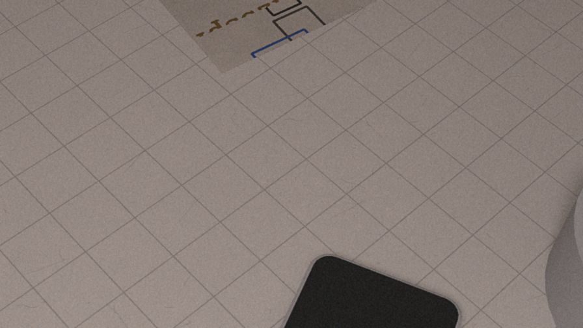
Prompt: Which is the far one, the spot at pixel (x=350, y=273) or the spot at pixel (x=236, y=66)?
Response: the spot at pixel (x=236, y=66)

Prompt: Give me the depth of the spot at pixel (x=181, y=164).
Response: 19.1 inches

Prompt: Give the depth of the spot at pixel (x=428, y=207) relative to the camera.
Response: 18.8 inches

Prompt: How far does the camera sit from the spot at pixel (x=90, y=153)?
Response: 19.1 inches

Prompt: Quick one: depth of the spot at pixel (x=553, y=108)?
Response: 20.6 inches

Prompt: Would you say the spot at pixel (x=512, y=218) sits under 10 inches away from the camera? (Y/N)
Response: N

